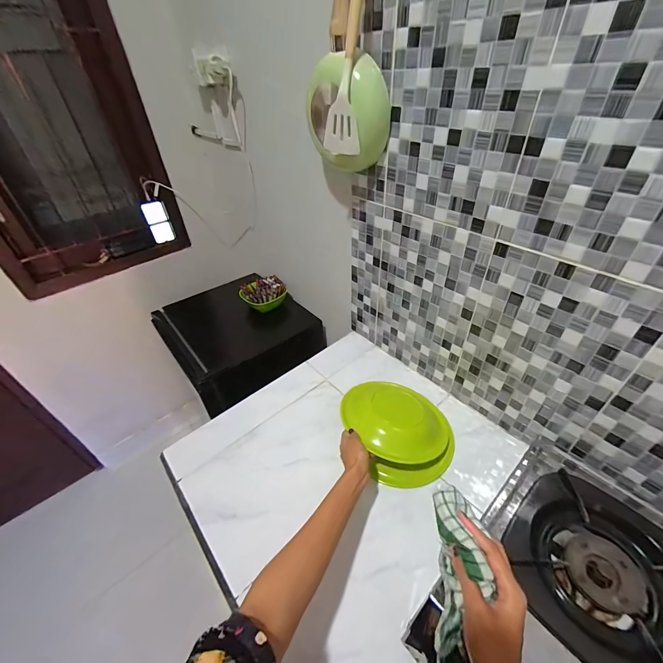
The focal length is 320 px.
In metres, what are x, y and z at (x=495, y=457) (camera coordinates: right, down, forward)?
(0.354, 0.270, 0.680)

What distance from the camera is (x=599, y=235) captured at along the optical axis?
42.1 centimetres

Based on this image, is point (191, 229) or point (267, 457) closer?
point (267, 457)

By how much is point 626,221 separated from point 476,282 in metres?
0.231

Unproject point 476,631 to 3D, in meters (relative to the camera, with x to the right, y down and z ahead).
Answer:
(0.136, 0.281, 0.295)

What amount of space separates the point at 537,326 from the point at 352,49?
54.9 centimetres

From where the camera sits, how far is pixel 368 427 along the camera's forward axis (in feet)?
2.113

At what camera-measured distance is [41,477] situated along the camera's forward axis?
4.615 feet

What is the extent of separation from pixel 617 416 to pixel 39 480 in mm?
2014

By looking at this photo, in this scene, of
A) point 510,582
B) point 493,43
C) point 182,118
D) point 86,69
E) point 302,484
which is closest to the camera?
point 510,582

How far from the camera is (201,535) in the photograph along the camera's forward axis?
0.571 meters

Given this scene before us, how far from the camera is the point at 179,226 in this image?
4.573 ft

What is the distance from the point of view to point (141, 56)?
1.036 m

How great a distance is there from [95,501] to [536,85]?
7.537 feet

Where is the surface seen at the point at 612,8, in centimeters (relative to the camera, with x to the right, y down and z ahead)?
(29.4, -33.9, 32.8)

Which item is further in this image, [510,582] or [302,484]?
[302,484]

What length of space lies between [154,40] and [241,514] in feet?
4.616

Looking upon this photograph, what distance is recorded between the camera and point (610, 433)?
52.6 centimetres

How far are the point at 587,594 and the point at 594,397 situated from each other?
279mm

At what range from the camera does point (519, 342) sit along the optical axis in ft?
1.902

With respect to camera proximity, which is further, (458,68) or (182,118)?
(182,118)

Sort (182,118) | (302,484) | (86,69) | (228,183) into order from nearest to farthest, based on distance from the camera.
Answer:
(302,484)
(86,69)
(182,118)
(228,183)

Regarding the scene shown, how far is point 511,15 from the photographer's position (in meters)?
0.389
